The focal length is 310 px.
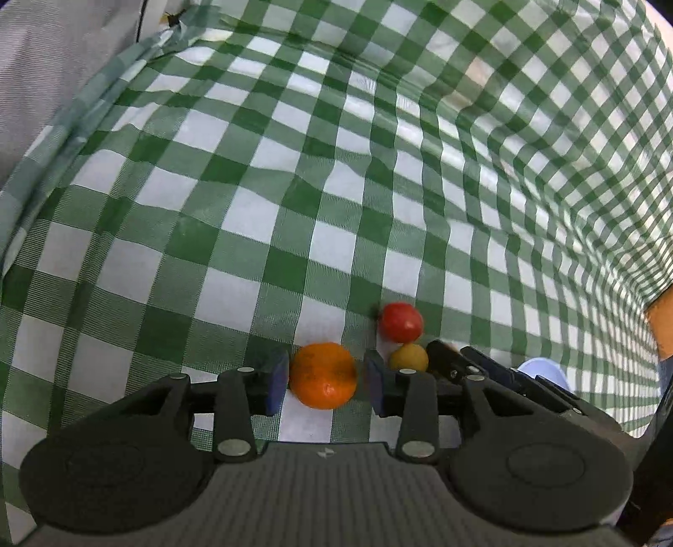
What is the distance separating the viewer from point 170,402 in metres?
0.073

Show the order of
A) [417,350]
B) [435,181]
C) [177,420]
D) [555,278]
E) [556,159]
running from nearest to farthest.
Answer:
[177,420]
[417,350]
[435,181]
[555,278]
[556,159]

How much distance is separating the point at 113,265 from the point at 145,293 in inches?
1.06

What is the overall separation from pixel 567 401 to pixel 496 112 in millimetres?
377

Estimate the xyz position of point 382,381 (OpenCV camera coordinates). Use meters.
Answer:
(0.019, 0.035, 0.105)

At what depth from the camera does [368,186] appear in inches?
10.12

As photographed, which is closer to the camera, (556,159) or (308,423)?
(308,423)

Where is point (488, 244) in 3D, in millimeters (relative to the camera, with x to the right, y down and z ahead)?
(173, -39, 306)

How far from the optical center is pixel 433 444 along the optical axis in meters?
0.061

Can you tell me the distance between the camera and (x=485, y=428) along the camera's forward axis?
6.2 cm

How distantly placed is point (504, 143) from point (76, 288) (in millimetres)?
532

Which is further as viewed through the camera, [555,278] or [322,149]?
[555,278]

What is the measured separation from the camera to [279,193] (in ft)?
0.711

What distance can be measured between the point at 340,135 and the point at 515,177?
0.295 m

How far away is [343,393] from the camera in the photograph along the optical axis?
165mm

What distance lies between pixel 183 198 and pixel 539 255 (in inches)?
16.44

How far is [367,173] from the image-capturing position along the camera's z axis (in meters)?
0.263

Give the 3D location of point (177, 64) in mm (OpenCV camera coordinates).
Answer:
(-147, -211, 225)

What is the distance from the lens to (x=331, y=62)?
1.025ft

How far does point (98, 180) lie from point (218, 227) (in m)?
0.093

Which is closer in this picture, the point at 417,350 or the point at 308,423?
the point at 308,423

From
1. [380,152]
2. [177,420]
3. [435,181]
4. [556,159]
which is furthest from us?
[556,159]

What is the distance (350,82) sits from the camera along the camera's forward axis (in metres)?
0.313
